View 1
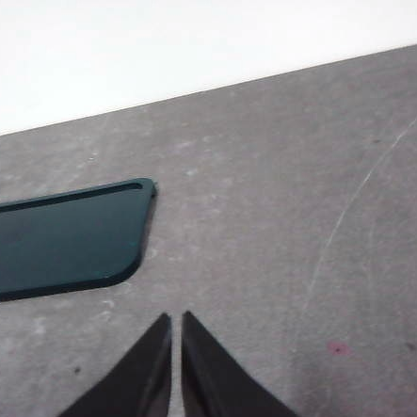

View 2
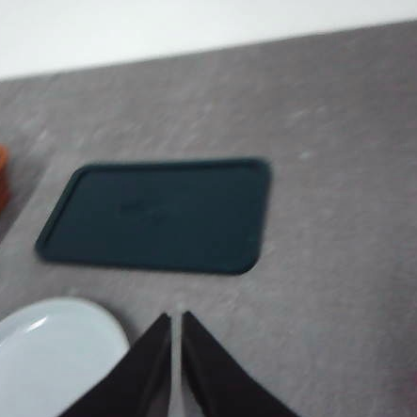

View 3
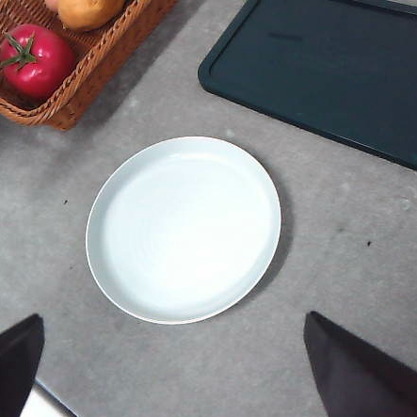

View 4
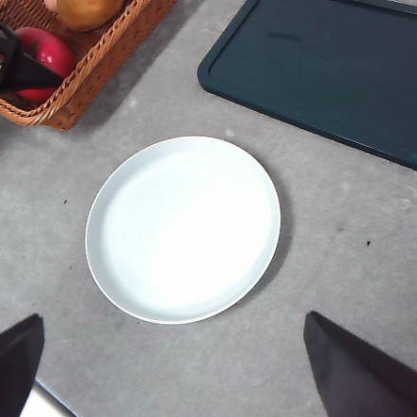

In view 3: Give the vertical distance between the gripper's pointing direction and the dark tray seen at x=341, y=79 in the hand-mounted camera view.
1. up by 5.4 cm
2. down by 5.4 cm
1

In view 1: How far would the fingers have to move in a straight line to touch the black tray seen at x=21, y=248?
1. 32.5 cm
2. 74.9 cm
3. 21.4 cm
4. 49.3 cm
1

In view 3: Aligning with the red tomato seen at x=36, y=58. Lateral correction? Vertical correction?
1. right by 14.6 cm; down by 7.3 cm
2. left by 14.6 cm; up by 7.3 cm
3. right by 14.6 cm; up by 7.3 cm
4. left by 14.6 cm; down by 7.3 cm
2

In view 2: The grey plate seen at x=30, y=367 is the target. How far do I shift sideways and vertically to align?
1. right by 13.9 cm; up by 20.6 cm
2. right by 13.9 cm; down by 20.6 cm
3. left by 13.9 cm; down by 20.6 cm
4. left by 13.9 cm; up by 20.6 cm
3

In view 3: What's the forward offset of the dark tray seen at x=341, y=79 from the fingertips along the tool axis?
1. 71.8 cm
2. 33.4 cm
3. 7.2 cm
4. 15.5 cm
2

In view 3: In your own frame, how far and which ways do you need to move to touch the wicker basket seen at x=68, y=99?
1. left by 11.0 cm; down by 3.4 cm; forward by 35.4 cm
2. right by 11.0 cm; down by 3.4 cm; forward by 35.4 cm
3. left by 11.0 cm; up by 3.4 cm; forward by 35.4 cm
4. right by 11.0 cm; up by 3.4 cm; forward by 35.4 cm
3

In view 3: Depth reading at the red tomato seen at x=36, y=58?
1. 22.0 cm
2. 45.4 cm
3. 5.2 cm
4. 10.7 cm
2

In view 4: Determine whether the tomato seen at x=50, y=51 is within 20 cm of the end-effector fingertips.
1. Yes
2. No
2

